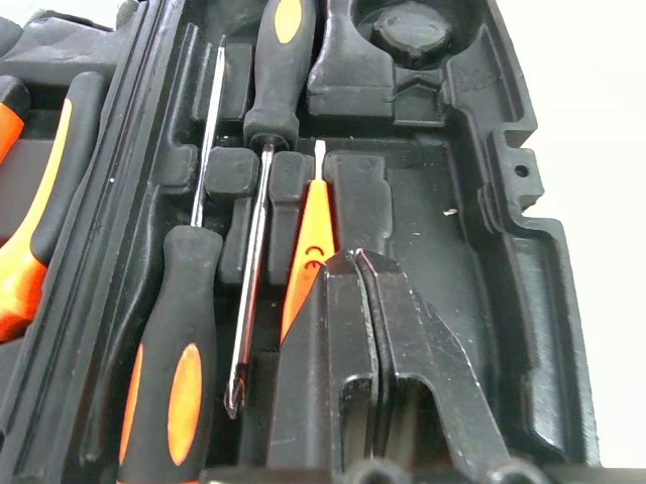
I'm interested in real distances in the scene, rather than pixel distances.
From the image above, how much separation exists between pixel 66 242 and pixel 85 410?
0.05 metres

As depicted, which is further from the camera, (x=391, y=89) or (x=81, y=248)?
(x=391, y=89)

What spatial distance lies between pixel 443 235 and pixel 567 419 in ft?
0.23

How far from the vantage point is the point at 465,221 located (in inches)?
5.85

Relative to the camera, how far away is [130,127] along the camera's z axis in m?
0.14

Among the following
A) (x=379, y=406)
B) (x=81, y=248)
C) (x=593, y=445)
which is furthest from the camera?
(x=81, y=248)

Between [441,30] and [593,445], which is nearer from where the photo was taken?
[593,445]

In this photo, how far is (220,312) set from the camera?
13.0 cm

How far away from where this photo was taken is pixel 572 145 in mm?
172

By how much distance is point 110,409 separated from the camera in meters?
0.11

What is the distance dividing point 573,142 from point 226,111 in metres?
0.15

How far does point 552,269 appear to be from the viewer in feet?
0.40

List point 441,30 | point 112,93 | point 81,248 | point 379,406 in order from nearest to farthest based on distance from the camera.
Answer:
point 379,406 → point 81,248 → point 112,93 → point 441,30

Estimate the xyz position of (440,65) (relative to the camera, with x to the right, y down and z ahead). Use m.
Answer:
(0.051, -0.076, 0.171)

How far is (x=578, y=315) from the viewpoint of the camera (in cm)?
11.5

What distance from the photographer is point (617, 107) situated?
0.18 metres

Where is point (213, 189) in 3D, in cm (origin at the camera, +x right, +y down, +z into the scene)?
(-3.8, -1.8, 13.8)

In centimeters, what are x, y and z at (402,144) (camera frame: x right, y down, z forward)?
(3.3, -4.1, 16.5)

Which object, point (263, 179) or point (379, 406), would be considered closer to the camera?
point (379, 406)

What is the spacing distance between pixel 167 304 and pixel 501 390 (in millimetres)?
107

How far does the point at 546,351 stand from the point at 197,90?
16.0 centimetres

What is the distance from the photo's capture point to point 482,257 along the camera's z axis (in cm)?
14.1

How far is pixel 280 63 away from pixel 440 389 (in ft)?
0.46
